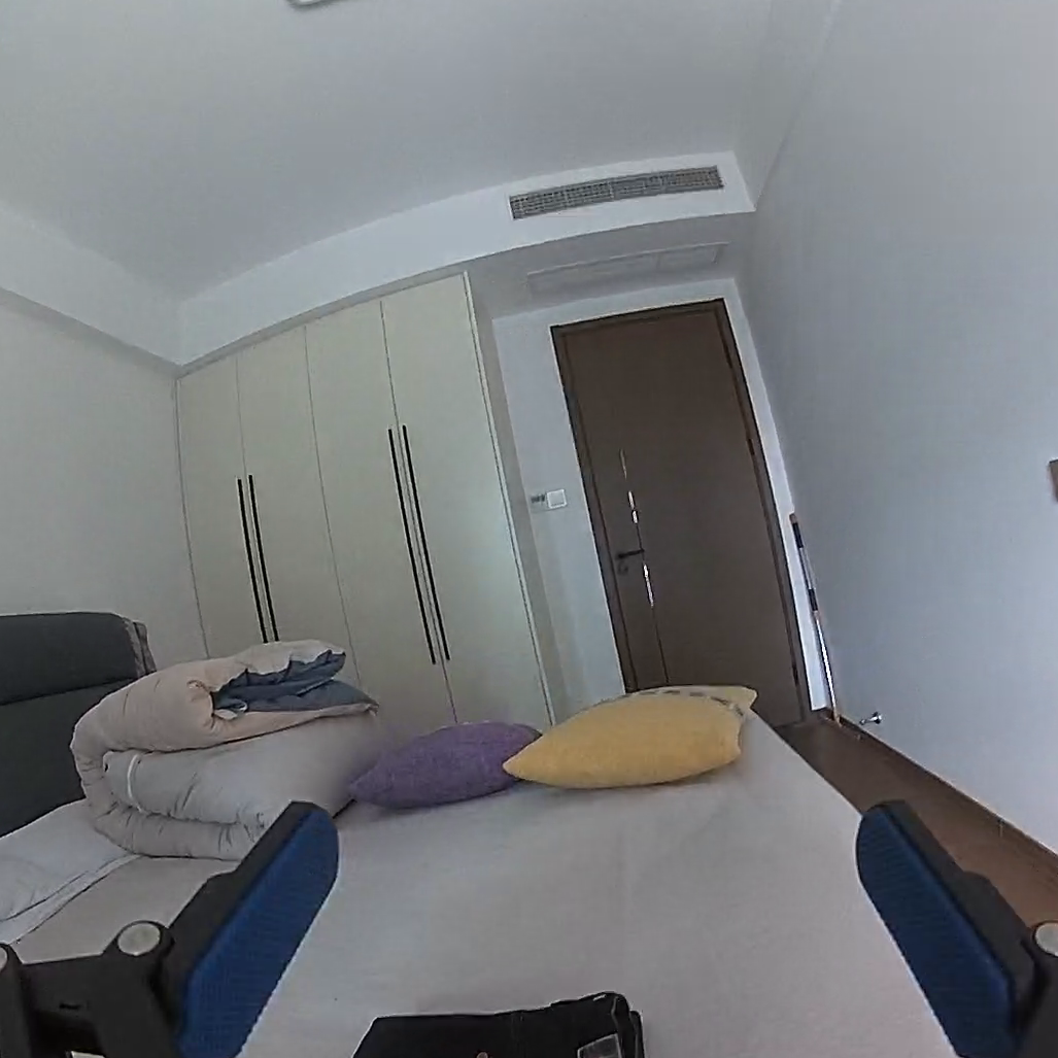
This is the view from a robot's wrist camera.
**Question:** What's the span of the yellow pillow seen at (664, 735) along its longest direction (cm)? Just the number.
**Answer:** 41.3

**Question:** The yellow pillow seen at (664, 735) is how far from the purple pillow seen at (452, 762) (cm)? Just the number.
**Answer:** 46.2

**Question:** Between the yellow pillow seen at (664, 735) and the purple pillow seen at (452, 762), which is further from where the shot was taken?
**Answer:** purple pillow

